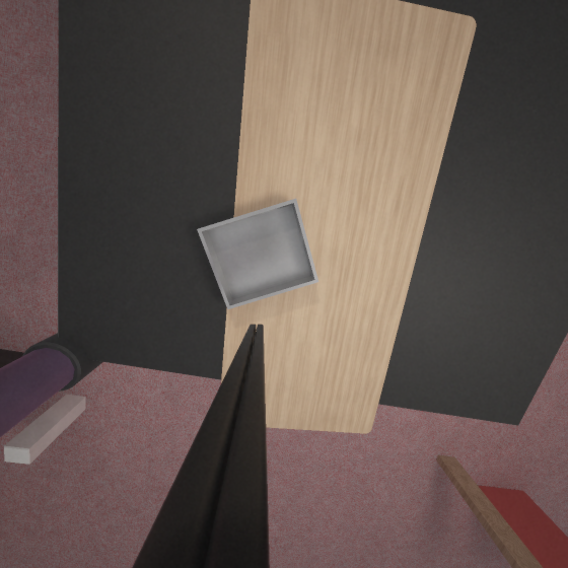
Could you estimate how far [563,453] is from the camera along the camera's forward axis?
1.51m

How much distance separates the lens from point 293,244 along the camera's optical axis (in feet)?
1.22

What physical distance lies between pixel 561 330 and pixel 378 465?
1440 millimetres

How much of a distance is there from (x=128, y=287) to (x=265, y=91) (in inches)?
13.87

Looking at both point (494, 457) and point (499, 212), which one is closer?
point (499, 212)

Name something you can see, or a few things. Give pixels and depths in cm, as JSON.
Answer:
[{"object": "tray", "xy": [260, 254], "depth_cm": 37.2}]

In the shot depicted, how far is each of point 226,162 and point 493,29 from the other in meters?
0.40

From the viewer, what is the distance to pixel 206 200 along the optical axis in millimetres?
352

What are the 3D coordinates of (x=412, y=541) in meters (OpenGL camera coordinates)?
(0.884, -1.771, -1.629)

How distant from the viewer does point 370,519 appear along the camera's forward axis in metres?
1.56

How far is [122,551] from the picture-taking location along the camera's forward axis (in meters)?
1.51

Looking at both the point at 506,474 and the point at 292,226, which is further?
the point at 506,474

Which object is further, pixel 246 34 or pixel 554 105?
pixel 554 105

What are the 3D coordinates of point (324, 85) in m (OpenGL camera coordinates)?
(0.055, 0.272, -0.325)

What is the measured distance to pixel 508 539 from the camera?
1.07m

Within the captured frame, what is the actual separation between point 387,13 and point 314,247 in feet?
1.04

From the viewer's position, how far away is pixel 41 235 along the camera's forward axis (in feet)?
3.39

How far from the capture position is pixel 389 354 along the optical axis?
0.43m
